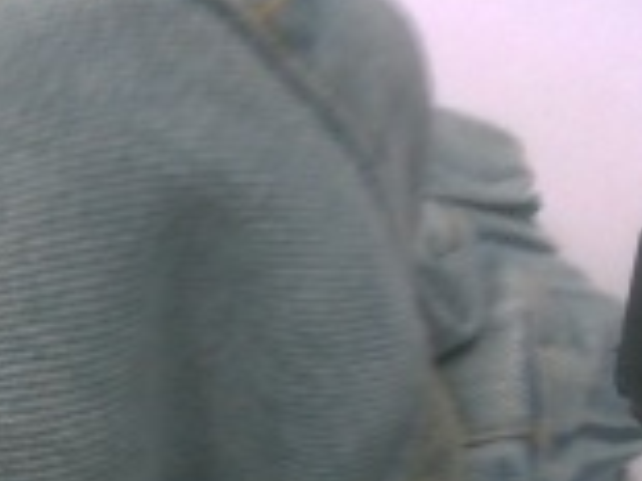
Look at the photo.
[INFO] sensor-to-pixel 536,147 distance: 32.1 centimeters
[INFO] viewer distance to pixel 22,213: 7.9 centimeters
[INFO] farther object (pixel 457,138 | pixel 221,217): Pixel 457,138
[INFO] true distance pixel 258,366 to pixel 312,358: 0.6 centimeters
